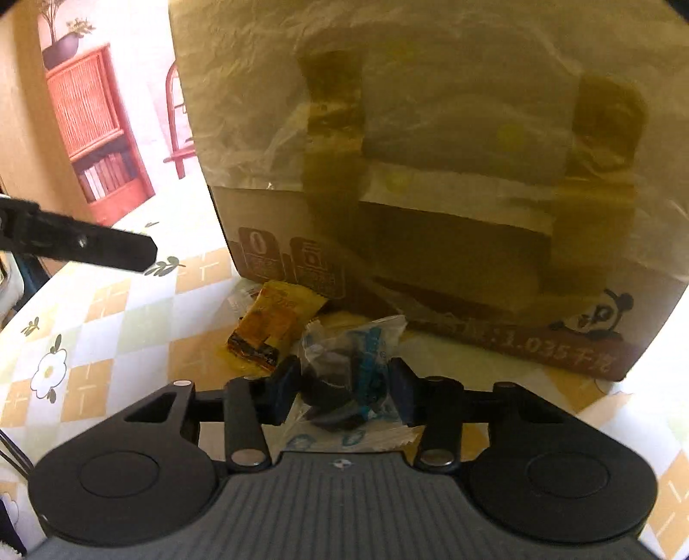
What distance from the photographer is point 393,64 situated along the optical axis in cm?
9.8

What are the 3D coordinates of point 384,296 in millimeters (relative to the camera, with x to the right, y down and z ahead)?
(24, 5, 178)

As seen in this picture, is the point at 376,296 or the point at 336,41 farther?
the point at 376,296

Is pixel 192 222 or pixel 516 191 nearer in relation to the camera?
pixel 516 191

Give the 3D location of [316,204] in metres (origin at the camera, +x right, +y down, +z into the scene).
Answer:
(-0.012, -0.040, 0.152)

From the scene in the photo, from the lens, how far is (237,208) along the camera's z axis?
195 millimetres

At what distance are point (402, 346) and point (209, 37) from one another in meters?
0.207

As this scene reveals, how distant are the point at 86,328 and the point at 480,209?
0.320m

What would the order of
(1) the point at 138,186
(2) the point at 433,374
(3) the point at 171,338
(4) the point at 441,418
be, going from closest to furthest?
(4) the point at 441,418, (2) the point at 433,374, (3) the point at 171,338, (1) the point at 138,186

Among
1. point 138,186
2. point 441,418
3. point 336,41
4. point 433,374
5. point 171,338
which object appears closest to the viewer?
point 441,418

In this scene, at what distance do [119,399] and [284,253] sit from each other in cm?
15.5

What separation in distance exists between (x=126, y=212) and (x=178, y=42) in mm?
863

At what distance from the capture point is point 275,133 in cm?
14.2

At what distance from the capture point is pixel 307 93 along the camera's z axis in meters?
0.121

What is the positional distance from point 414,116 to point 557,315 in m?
0.112

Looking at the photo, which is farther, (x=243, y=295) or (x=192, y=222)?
(x=192, y=222)

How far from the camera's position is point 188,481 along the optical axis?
0.149 feet

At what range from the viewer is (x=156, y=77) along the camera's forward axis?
0.658 metres

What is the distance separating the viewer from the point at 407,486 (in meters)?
0.047

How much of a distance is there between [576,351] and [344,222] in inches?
5.62

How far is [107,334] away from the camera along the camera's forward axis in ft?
0.724

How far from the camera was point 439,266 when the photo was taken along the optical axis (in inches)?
5.70

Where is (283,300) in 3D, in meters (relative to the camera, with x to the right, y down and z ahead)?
(-0.035, 0.009, 0.198)
